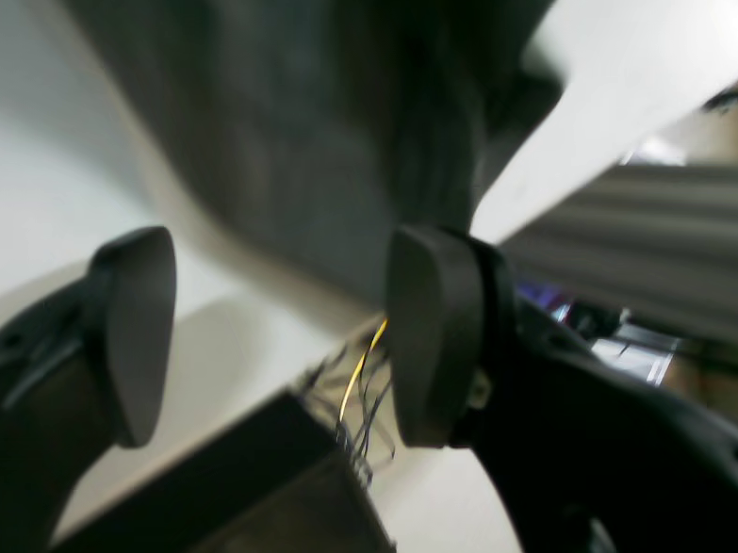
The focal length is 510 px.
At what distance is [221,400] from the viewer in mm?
128

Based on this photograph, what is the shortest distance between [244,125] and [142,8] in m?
0.030

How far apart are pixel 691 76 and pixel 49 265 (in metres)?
0.212

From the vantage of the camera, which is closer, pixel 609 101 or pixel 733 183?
pixel 609 101

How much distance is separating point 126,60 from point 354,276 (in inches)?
2.90

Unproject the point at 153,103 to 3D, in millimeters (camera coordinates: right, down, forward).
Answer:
(-45, -37, 103)

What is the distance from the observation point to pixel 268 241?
124mm

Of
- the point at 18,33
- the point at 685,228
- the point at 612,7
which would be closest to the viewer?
the point at 18,33

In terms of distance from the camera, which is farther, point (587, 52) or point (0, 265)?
point (587, 52)

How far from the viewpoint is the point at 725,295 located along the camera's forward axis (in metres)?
0.234

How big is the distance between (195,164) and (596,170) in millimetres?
135

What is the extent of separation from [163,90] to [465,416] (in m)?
0.087

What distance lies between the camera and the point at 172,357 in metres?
0.119

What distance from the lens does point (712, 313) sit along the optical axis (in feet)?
0.792

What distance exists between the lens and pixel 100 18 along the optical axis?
0.309ft

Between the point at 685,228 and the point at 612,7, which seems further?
the point at 685,228

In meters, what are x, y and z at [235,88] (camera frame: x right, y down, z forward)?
(-0.029, -0.041, 0.109)

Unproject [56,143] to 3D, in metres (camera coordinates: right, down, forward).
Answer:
(-0.063, -0.027, 0.096)

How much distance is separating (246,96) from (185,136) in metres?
0.016

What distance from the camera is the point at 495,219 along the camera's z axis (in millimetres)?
167

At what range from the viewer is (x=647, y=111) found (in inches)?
7.42

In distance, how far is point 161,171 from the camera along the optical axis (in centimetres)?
10.9

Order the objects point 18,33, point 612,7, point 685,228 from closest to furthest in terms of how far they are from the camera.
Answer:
point 18,33, point 612,7, point 685,228
